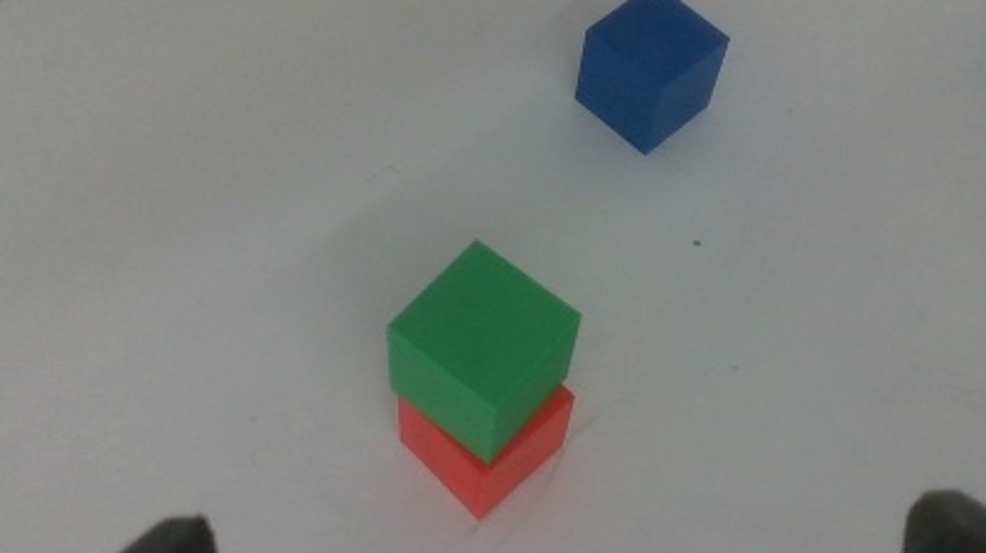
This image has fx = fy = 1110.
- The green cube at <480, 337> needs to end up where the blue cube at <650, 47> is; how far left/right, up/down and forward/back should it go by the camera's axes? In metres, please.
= 0.074 to the right / 0.140 up / 0.170 forward
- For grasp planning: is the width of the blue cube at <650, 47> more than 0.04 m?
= yes
